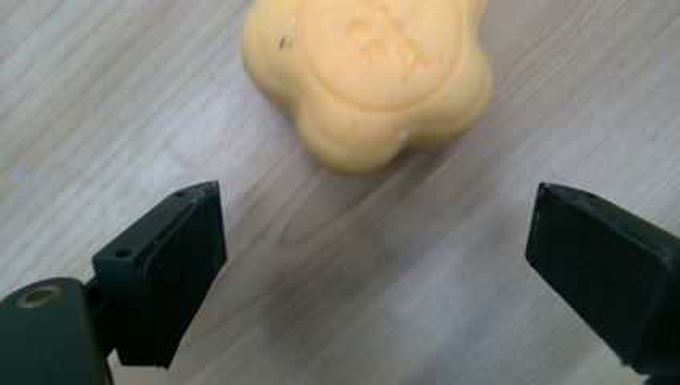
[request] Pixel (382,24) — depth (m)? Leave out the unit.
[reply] 0.075
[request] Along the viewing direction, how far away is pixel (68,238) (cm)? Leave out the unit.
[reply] 11.2
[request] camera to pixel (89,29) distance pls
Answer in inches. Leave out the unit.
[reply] 4.2
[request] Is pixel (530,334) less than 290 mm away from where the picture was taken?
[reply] Yes.
